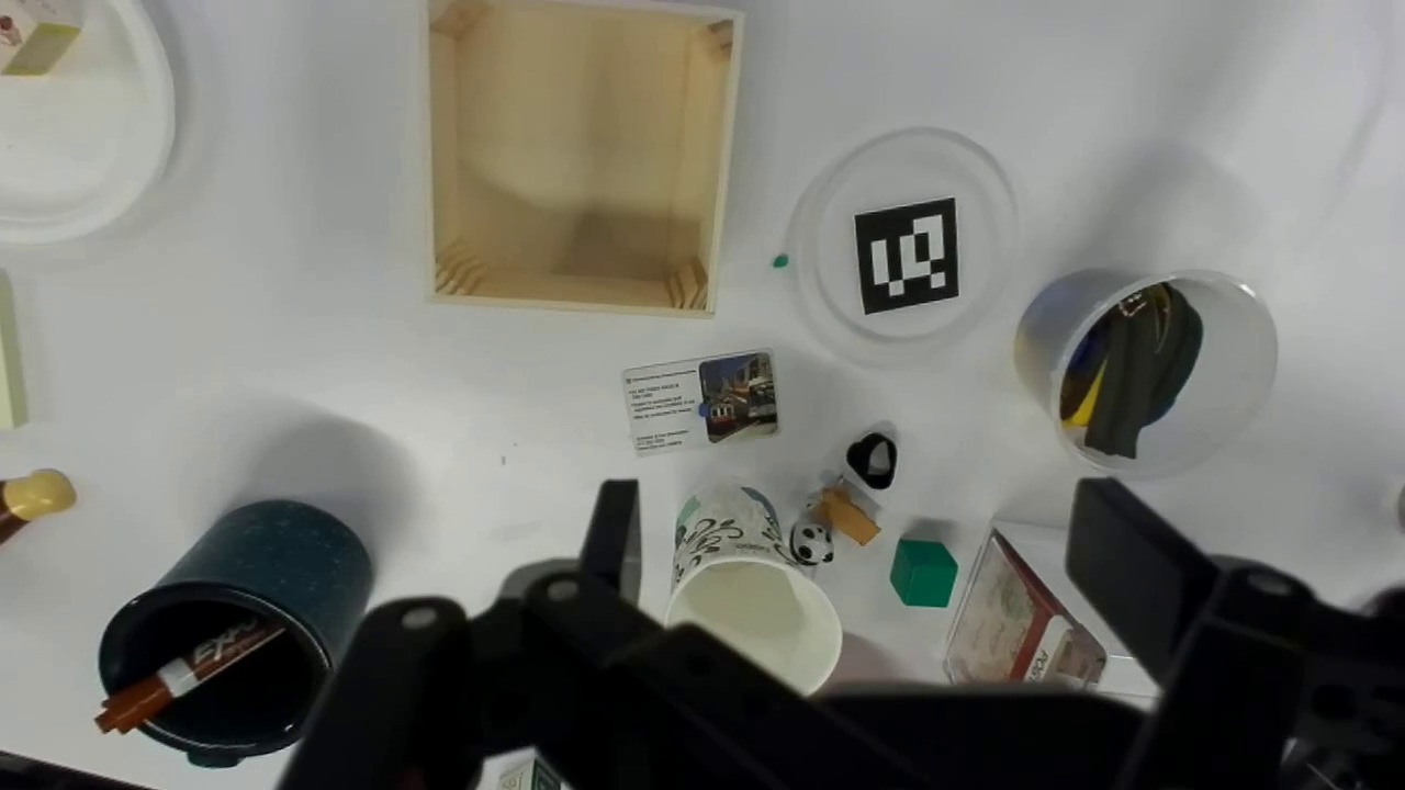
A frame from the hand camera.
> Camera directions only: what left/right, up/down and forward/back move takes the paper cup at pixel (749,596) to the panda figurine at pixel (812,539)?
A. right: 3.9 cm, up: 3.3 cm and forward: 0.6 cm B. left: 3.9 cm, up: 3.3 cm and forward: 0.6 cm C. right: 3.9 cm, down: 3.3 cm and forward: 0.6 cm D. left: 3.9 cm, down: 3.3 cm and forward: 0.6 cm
A. right: 3.9 cm, up: 3.3 cm and forward: 0.6 cm
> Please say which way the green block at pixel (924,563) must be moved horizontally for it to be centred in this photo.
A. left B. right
A. left
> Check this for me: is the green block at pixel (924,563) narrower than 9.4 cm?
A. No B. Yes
B. Yes
